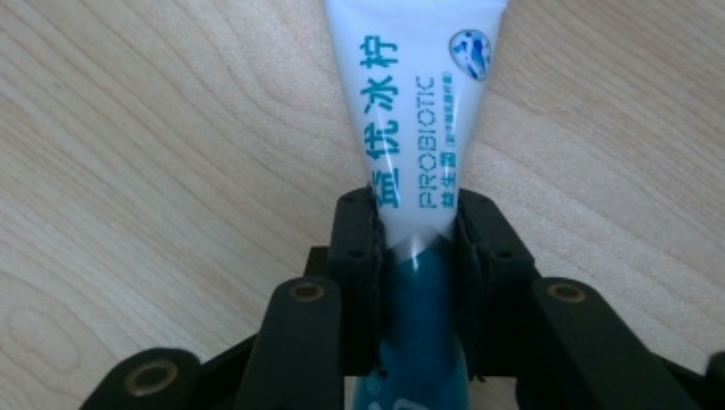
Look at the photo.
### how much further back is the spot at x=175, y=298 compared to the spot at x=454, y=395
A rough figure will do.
My estimate is 40 mm.

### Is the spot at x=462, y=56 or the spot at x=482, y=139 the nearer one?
I'd say the spot at x=462, y=56.

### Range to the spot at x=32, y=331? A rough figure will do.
It's about 125 mm away.

